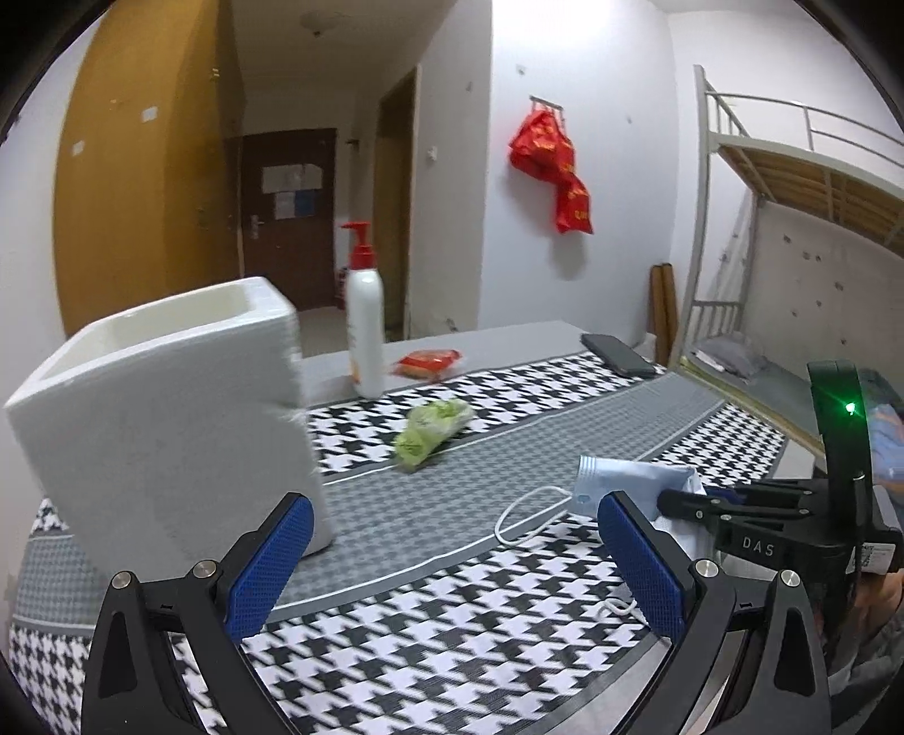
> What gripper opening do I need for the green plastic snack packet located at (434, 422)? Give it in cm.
3.7 centimeters
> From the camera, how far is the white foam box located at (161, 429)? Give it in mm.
118 millimeters
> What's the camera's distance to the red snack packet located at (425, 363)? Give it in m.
0.441 meters
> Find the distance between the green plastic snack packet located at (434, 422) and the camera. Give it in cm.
29.0 centimeters
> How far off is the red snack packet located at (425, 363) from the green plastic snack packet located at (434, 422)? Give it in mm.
164 millimeters
